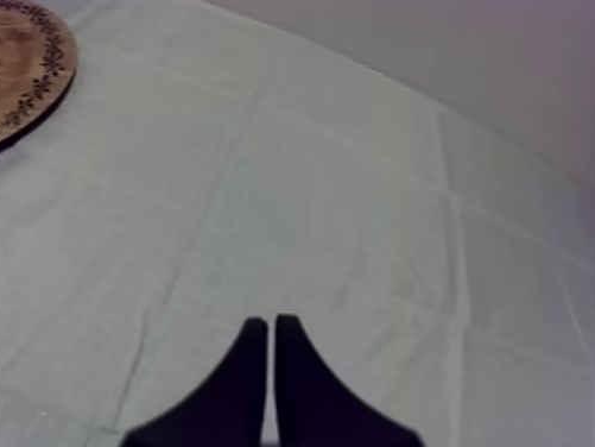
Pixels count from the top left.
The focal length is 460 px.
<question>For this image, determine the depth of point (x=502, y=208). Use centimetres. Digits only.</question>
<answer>49</answer>
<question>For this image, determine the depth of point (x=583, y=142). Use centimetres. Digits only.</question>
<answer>59</answer>
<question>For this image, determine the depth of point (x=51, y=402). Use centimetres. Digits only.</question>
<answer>22</answer>
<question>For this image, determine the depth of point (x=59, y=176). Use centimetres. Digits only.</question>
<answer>34</answer>
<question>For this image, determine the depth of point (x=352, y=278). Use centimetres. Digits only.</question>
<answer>35</answer>
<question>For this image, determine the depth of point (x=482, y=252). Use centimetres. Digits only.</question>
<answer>42</answer>
